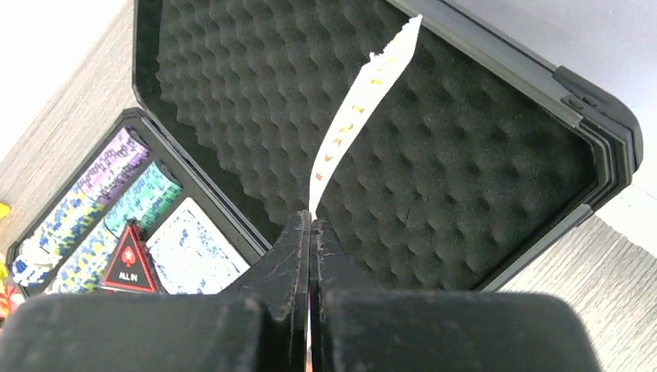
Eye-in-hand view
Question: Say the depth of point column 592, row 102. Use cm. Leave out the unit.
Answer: 15.8

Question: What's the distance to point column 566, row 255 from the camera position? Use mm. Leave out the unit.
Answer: 312

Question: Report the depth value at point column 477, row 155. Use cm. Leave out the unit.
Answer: 20.1

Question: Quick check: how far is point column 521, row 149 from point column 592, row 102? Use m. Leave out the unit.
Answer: 0.034

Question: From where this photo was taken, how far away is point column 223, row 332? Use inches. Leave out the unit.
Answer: 1.3

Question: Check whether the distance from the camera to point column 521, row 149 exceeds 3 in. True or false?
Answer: True.

